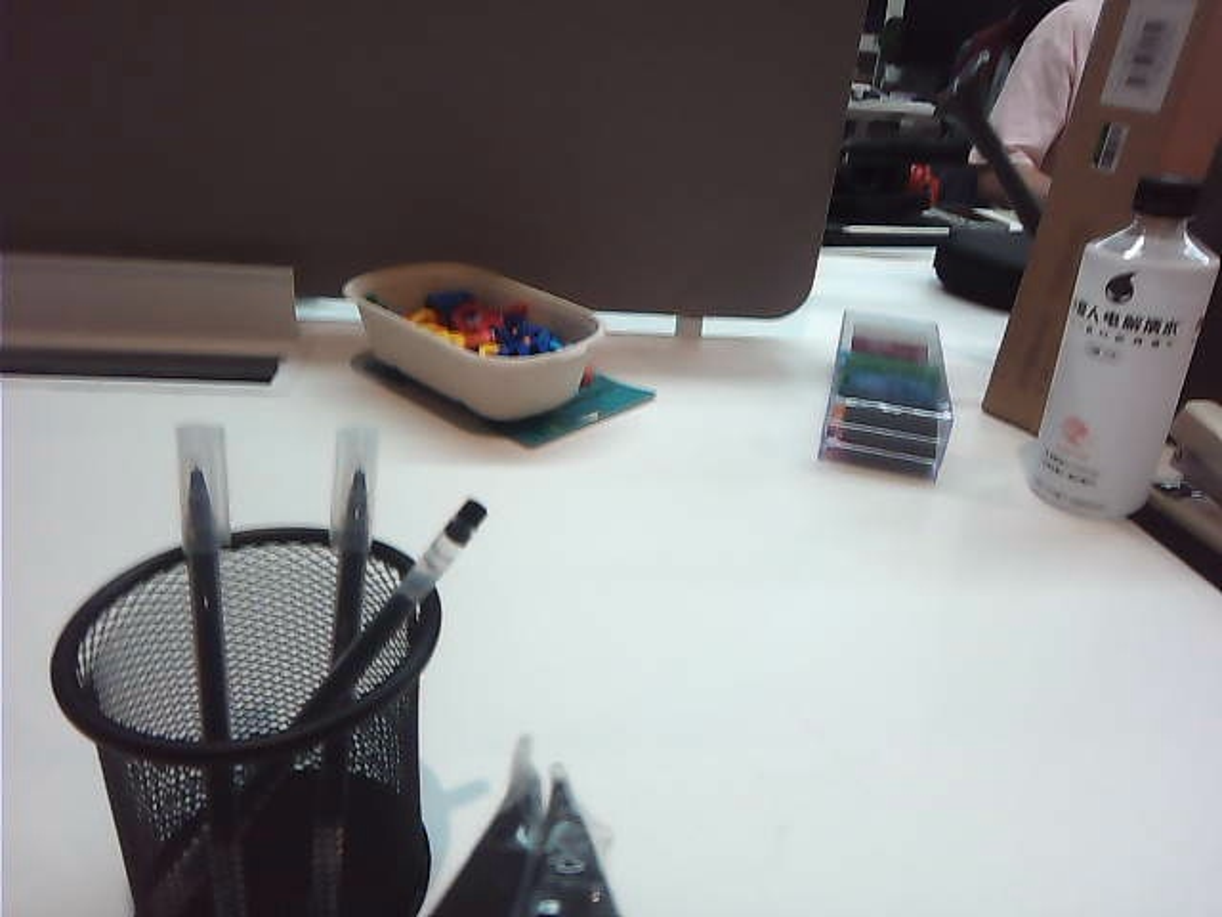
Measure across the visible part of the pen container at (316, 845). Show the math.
Physical size ≈ 7.9 cm
Edges: (75, 723), (417, 723)
Size in pixels = 417 − 75 = 342 px
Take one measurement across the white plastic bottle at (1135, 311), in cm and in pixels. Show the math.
Physical size ≈ 19.1 cm
Edges: (1074, 511), (1177, 175)
Size in pixels = √((1177 − 1074)² + (511 − 175)²) = 351 px
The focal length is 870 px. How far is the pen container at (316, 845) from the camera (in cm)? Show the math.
Distance from the camera = focal length × physical size ÷ size in pixels = 870 × 7.9 ÷ 342 = 20.1 cm
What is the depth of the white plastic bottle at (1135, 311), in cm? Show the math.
Distance from the camera = focal length × physical size ÷ size in pixels = 870 × 19.1 ÷ 351 = 47.3 cm
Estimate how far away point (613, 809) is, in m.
0.298
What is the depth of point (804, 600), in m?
0.418
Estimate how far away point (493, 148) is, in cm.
65.3
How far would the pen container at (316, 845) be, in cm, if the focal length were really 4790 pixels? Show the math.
Distance from the camera = focal length × physical size ÷ size in pixels = 4790 × 7.9 ÷ 342 = 110.6 cm
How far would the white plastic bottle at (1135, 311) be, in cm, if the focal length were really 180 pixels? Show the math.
Distance from the camera = focal length × physical size ÷ size in pixels = 180 × 19.1 ÷ 351 = 9.8 cm
